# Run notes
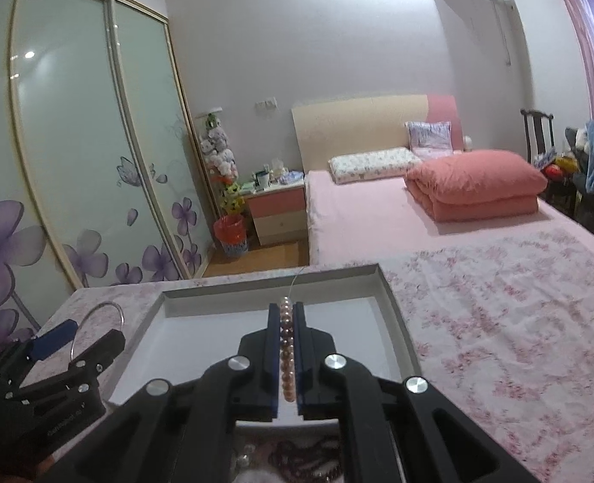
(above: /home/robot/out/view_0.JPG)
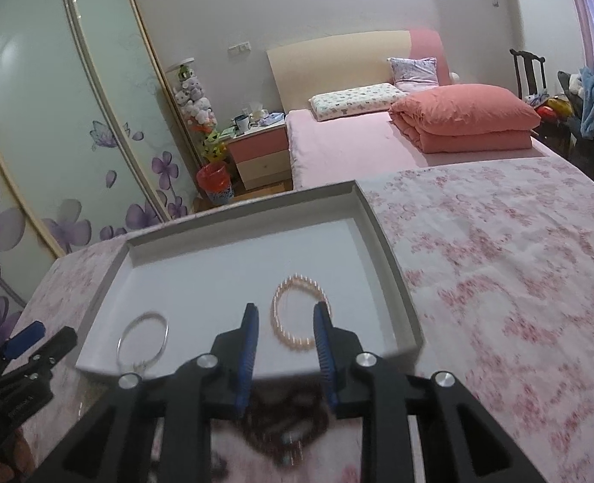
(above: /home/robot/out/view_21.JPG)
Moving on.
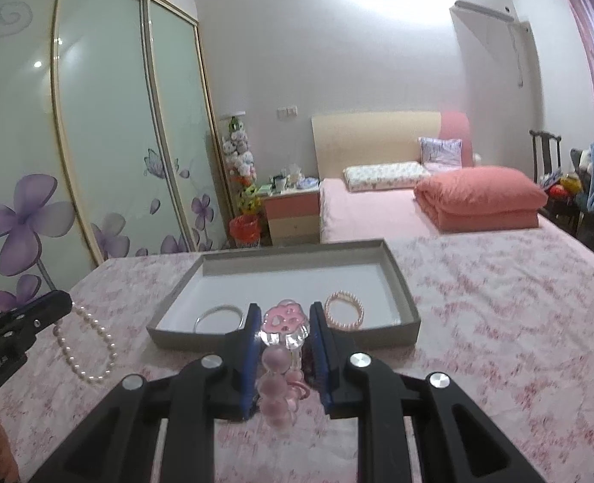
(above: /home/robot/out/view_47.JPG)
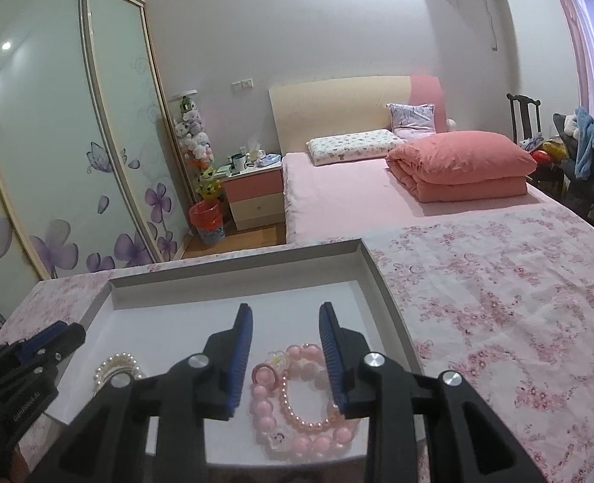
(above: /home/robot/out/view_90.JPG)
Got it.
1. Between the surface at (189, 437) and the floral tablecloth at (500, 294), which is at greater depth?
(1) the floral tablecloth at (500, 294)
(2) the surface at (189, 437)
(1) the floral tablecloth at (500, 294)
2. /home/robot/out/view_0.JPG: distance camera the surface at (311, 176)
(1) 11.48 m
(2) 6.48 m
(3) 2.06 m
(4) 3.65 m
(3) 2.06 m
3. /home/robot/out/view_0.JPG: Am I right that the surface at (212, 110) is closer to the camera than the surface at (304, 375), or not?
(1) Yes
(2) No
(2) No
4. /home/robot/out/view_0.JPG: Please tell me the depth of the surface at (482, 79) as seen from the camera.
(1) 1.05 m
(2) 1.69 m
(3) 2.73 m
(2) 1.69 m
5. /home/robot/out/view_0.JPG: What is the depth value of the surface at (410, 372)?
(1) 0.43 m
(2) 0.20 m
(2) 0.20 m
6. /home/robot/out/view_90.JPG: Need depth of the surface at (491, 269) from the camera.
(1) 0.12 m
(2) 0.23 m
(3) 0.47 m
(2) 0.23 m
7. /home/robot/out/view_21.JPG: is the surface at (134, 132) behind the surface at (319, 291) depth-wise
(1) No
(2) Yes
(2) Yes
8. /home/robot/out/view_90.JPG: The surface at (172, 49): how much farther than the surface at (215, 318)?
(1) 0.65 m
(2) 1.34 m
(2) 1.34 m
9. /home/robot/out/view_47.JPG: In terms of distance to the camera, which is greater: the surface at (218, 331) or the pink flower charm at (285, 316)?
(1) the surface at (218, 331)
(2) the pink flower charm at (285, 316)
(1) the surface at (218, 331)
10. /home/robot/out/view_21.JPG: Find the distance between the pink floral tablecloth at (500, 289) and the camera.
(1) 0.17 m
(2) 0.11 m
(1) 0.17 m
